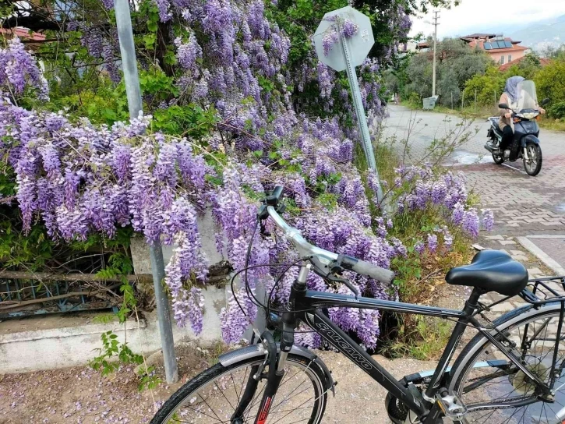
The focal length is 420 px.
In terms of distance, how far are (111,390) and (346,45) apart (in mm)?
4062

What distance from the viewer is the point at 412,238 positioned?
4175mm

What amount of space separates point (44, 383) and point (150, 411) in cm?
88

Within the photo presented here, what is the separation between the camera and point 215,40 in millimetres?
3813

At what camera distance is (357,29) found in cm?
469

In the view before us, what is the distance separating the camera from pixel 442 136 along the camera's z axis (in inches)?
569

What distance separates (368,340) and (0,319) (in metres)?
2.65

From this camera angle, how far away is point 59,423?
8.73ft

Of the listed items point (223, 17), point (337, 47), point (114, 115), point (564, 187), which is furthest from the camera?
point (564, 187)

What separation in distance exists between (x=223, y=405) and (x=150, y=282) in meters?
0.99

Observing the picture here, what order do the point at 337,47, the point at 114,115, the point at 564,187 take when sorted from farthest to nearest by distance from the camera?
1. the point at 564,187
2. the point at 337,47
3. the point at 114,115

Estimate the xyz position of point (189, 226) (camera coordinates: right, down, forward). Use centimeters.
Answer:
(-47, 7, 214)

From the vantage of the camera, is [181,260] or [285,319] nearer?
[285,319]

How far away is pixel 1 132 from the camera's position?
2.22 meters

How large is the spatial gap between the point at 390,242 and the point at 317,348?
1.38 m

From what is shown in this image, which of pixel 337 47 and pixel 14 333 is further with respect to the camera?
pixel 337 47

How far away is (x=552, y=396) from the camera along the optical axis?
7.21ft

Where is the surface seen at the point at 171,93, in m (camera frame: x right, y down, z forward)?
(-0.93, -1.00, 3.55)

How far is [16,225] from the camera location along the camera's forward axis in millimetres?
2814

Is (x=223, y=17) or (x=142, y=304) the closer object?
(x=142, y=304)

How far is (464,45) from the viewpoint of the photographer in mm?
34111

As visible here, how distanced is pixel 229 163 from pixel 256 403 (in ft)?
4.35

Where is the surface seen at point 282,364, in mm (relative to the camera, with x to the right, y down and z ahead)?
(0, 676, 1867)
